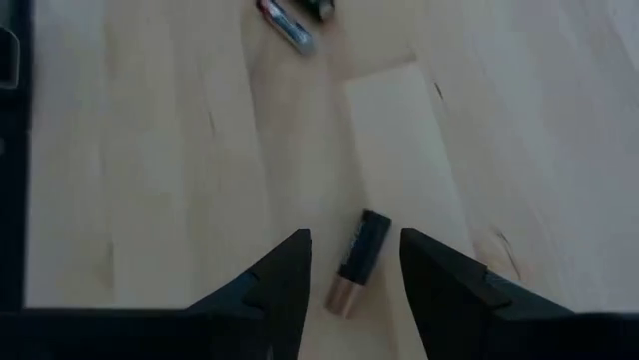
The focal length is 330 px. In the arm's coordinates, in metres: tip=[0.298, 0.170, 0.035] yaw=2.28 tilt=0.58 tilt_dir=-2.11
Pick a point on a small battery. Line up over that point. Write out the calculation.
Small battery: at (357, 263)
Spot straight below the gripper: (363, 238)
Offset right in the image ≈ -0.003 m
Offset up in the image ≈ -0.011 m
Image right, in the arm's axes = (cos(yaw), sin(yaw)) = (cos(2.28), sin(2.28)) = (-0.651, 0.759)
Image up, in the arm's axes = (-sin(yaw), cos(yaw)) = (-0.759, -0.651)
Move = offset right × image right + offset up × image up = -0.003 × (-0.651, 0.759) + (-0.011) × (-0.759, -0.651) = (0.010, 0.005) m
Target = tip + move = (0.298, 0.170) + (0.010, 0.005) = (0.308, 0.175) m
Distance to move = √(0.010² + 0.005²) = 0.011 m
Lined up before the move (within 0.02 m)? 0.011 < 0.02, so yes
